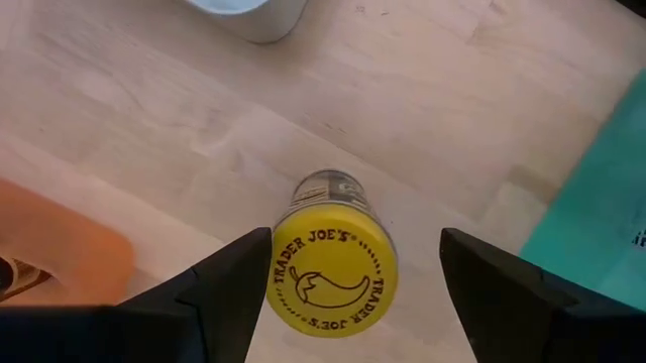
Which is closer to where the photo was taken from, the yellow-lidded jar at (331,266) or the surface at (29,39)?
The yellow-lidded jar at (331,266)
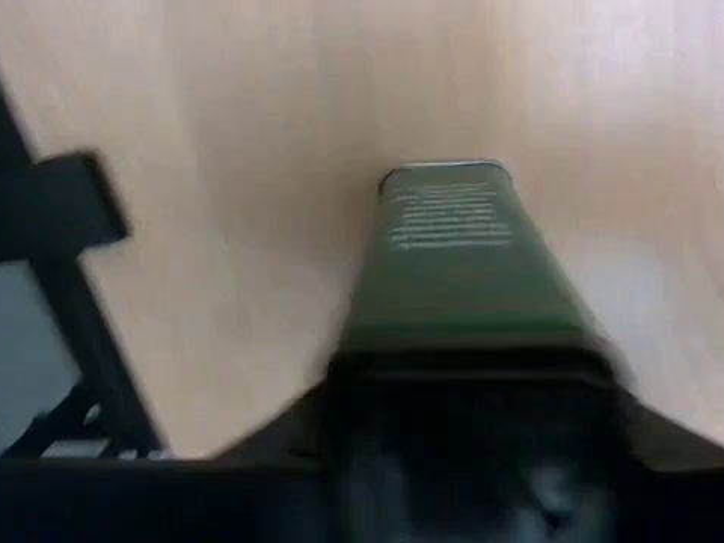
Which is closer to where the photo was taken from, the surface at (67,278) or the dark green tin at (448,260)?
The dark green tin at (448,260)
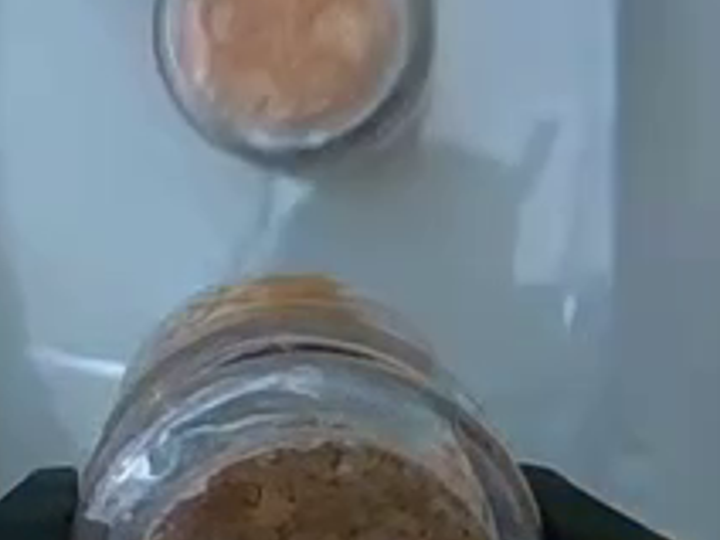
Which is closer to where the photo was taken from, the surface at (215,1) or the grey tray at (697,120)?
The surface at (215,1)
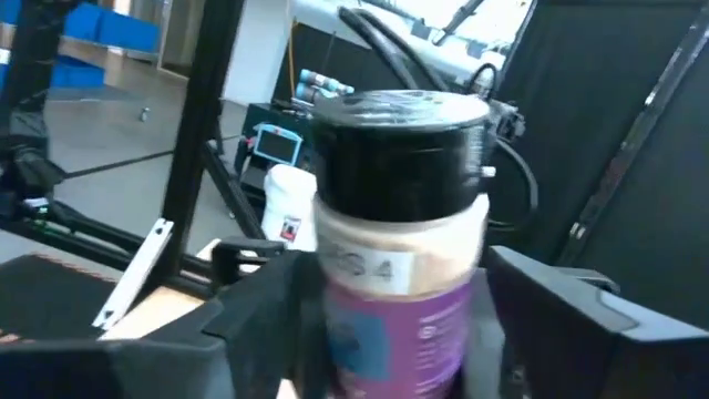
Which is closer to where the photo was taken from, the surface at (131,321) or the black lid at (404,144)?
The black lid at (404,144)
